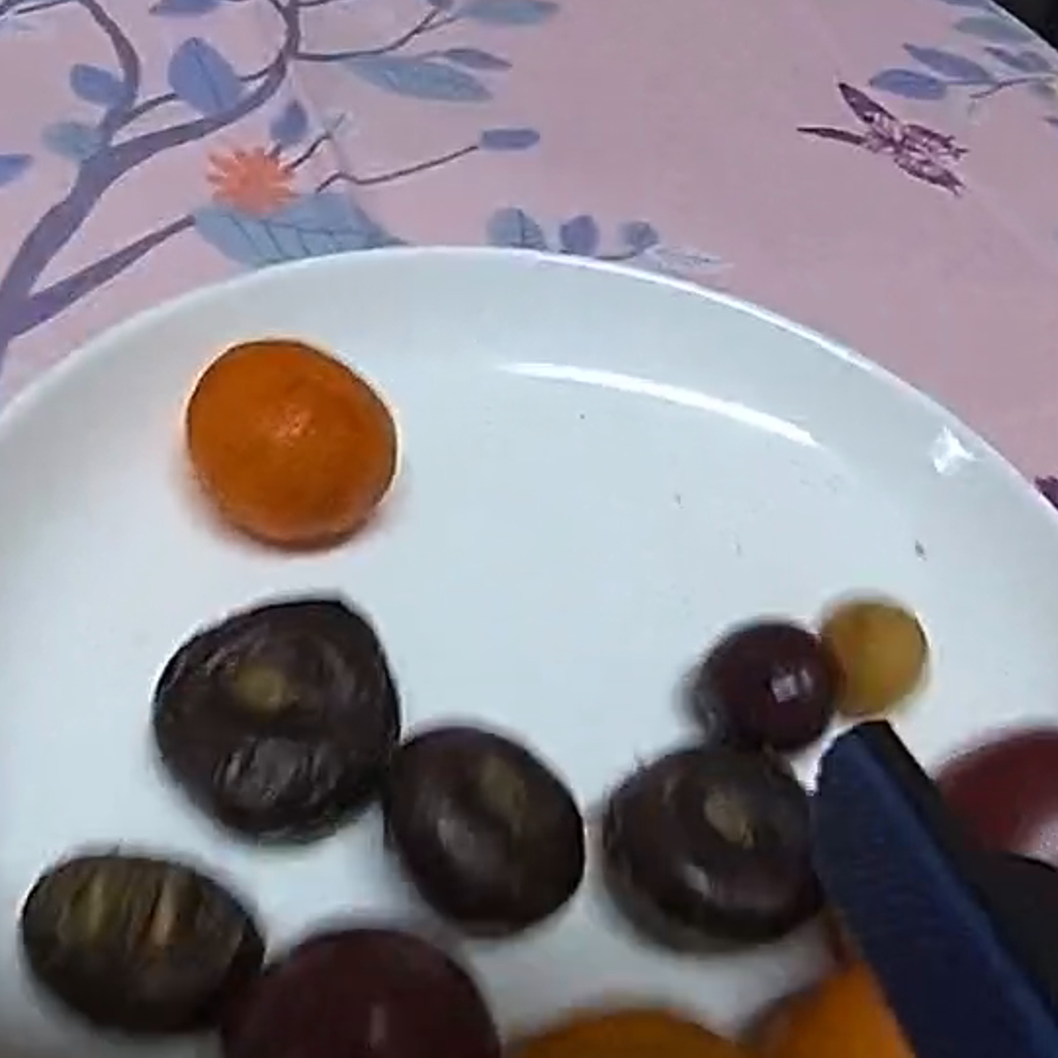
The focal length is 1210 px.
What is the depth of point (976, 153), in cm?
43.8
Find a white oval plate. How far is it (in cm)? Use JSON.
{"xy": [638, 466], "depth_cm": 28.1}
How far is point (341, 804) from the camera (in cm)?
19.2
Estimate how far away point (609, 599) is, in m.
0.255
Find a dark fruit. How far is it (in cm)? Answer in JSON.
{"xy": [280, 714], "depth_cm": 19.7}
